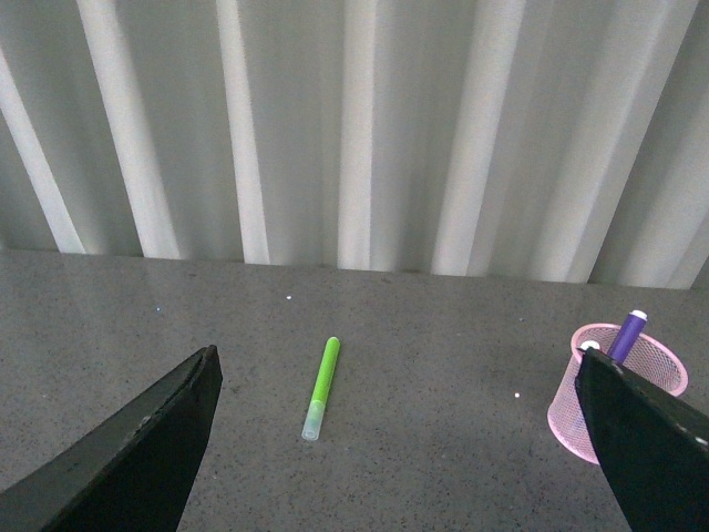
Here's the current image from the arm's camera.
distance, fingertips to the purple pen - 283 millimetres.
